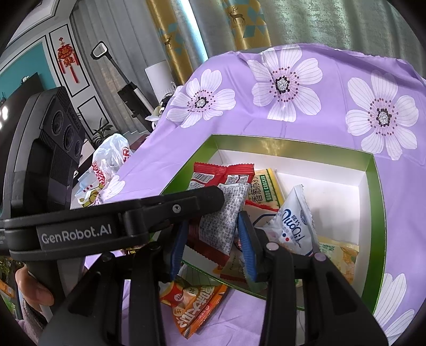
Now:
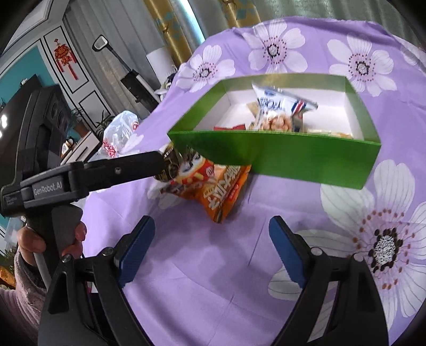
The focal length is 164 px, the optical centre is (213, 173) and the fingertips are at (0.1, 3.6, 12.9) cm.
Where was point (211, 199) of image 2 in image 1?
[179, 320]
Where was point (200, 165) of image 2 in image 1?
[167, 291]
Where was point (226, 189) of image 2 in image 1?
[195, 313]
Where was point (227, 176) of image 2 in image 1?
[197, 304]
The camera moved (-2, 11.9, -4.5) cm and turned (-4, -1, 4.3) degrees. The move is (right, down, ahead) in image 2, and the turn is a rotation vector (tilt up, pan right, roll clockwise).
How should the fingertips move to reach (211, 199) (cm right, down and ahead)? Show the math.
In image 1: (179, 320)
Lens distortion: too large to triangulate
Depth ≈ 17.2 cm
Right of the camera = (x − centre x) × depth ÷ focal length = (211 − 213) × 17.2 ÷ 164 = -0.2 cm
Down from the camera = (y − centre y) × depth ÷ focal length = (199 − 173) × 17.2 ÷ 164 = 2.7 cm
Offset = (right, down, depth) − fingertips = (-0.2, 2.7, 17.2) − (0.1, 3.6, 12.9) = (-0.3, -0.9, 4.3) cm
Between the fingers? no
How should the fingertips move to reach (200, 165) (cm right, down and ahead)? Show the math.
In image 1: (167, 291)
Lens distortion: too large to triangulate
Depth ≈ 18.0 cm
Right of the camera = (x − centre x) × depth ÷ focal length = (200 − 213) × 18.0 ÷ 164 = -1.4 cm
Down from the camera = (y − centre y) × depth ÷ focal length = (165 − 173) × 18.0 ÷ 164 = -0.9 cm
Offset = (right, down, depth) − fingertips = (-1.4, -0.9, 18.0) − (0.1, 3.6, 12.9) = (-1.5, -4.5, 5.1) cm
Between the fingers? no
